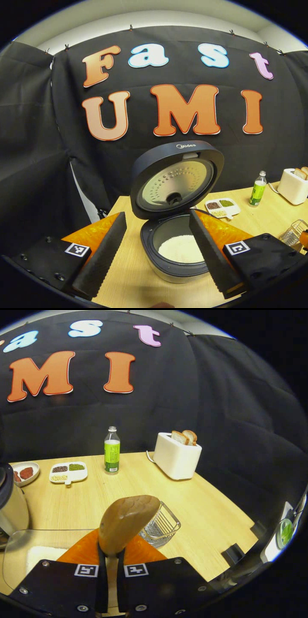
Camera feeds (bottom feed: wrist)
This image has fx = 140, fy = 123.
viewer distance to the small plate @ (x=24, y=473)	0.38 metres
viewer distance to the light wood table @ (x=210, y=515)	0.40 metres
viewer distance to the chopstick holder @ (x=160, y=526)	0.33 metres
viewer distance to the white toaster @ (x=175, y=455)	0.52 metres
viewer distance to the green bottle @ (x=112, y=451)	0.48 metres
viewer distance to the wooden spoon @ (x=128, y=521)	0.07 metres
